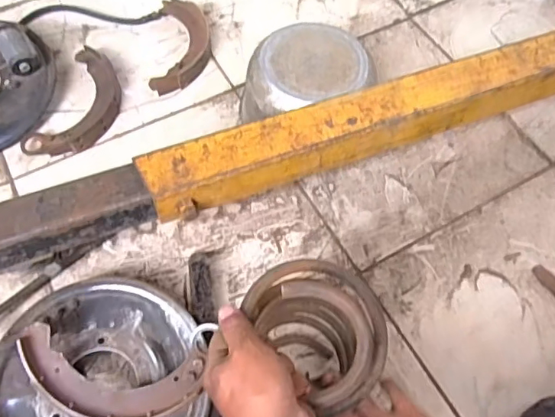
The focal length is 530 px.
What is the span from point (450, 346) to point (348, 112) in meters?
0.353

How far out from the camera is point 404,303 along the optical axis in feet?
2.546

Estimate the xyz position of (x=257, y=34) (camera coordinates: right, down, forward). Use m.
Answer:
(-0.039, -0.336, 1.007)

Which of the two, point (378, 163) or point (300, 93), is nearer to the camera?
point (300, 93)

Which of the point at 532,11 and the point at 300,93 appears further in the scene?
the point at 532,11

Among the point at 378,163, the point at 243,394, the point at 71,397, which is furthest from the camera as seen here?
the point at 378,163

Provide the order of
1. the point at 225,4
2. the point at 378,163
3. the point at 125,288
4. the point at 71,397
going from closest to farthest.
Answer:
the point at 71,397
the point at 125,288
the point at 378,163
the point at 225,4

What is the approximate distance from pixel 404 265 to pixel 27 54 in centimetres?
69.5

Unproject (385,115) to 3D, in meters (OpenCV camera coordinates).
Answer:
(0.149, -0.128, 0.723)

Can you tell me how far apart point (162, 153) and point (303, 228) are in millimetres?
259

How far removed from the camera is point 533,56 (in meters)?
0.784

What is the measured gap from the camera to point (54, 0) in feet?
3.341

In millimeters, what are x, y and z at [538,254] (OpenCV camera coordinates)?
(400, 69, 819)

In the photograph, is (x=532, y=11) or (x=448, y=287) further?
(x=532, y=11)

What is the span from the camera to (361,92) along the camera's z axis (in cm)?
74.1

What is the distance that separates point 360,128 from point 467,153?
28.6cm

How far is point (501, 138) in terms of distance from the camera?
3.010 feet

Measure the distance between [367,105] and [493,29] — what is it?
0.487 meters

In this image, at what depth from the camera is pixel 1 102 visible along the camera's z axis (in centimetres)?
85.5

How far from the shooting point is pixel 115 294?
2.302 feet

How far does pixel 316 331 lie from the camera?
732 mm

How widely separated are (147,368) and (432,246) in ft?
1.476

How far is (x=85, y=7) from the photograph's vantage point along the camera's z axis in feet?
3.330
